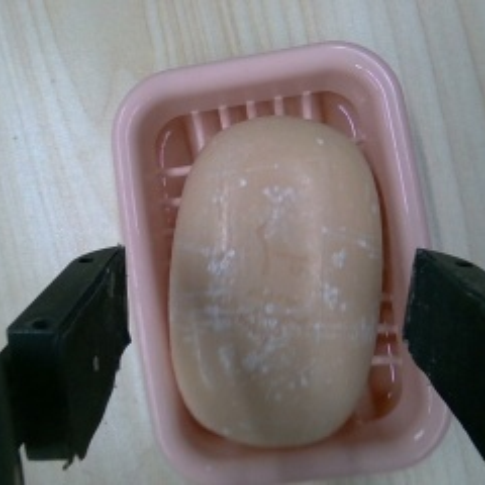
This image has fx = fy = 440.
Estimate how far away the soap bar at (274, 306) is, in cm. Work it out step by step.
True size ~ 8.8 cm
Opposite edges: (274, 118), (274, 445)
Size in the image = 445 - 118 = 327 px
Depth = focal length * true size / size in the image = 440 * 8.8 / 327 = 11.8 cm
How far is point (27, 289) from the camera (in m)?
0.163
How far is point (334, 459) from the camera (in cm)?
12.1
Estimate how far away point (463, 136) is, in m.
0.151
